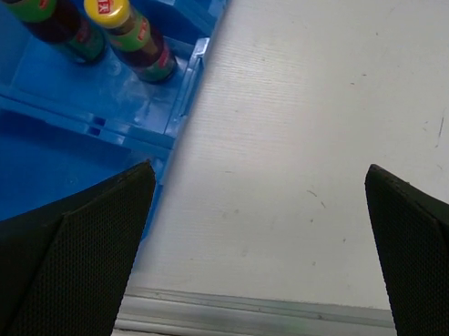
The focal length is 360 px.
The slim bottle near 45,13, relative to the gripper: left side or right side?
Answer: left
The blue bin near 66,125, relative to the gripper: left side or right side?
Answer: left
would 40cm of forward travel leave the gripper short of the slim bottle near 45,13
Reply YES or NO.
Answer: NO
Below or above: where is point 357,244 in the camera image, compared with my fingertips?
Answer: below
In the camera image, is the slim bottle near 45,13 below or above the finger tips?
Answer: above
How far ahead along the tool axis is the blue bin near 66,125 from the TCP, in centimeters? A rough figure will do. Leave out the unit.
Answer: 14
